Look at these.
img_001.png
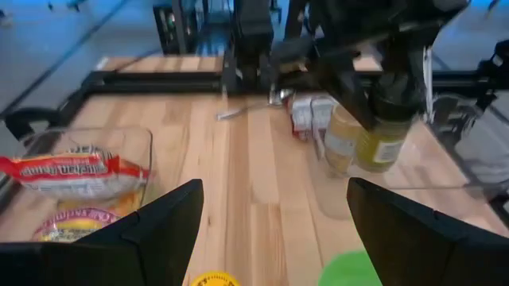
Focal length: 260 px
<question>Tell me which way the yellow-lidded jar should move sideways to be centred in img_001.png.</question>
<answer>Left</answer>
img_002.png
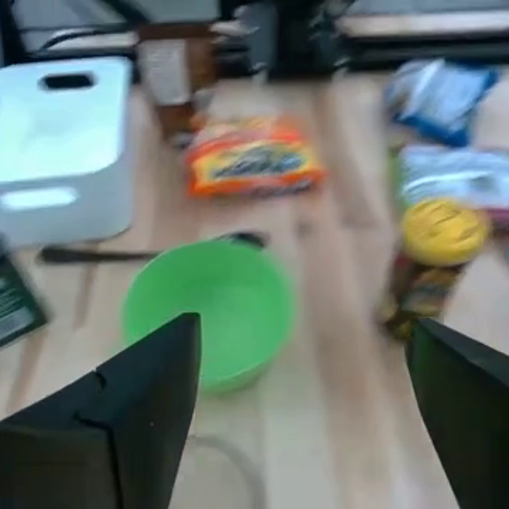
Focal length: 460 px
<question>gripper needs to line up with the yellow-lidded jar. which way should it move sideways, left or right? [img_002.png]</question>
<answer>Right</answer>
